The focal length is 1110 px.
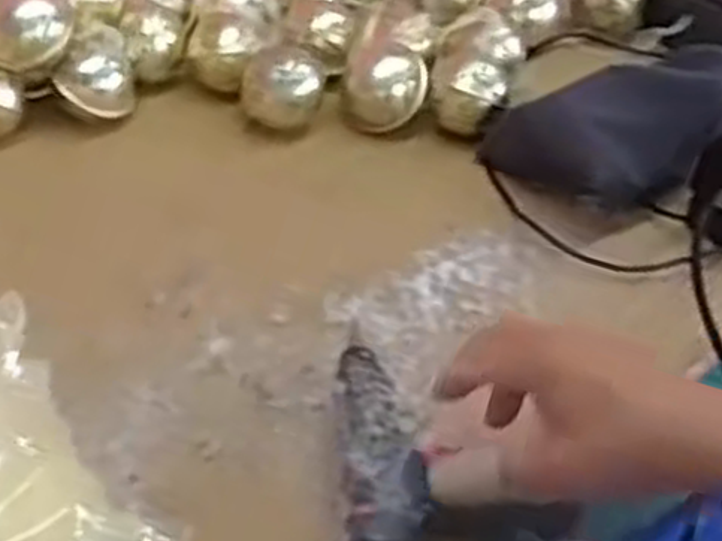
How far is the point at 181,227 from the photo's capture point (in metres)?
0.745

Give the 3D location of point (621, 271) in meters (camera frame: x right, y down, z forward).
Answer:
(0.155, 0.000, 0.692)

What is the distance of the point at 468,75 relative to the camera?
0.752 meters

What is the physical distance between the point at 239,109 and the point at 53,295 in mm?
181

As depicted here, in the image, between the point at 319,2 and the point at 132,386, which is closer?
the point at 132,386

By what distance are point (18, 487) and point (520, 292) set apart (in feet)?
1.091

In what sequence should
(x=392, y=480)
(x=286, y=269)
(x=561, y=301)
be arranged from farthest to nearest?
(x=286, y=269) → (x=561, y=301) → (x=392, y=480)

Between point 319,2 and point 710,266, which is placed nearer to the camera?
point 710,266

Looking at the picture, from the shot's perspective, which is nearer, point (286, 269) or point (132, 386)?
point (132, 386)

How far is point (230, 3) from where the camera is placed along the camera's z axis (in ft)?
2.624

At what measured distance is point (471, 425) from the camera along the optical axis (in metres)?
0.557

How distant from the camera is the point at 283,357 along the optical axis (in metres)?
0.597

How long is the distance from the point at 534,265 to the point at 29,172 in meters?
0.329

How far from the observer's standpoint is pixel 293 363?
1.957ft

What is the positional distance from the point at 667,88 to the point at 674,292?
14.7 centimetres

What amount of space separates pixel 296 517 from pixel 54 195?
30.7 cm

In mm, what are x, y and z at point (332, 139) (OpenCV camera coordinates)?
(-21, -91, 772)

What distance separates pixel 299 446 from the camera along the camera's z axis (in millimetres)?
553

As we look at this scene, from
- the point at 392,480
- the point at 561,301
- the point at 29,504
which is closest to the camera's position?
the point at 29,504

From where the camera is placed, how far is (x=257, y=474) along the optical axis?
1.766 feet

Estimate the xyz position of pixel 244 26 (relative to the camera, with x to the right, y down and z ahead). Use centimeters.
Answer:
(-8.4, -17.4, 78.0)

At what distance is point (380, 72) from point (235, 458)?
32.2cm

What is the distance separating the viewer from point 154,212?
74.2cm
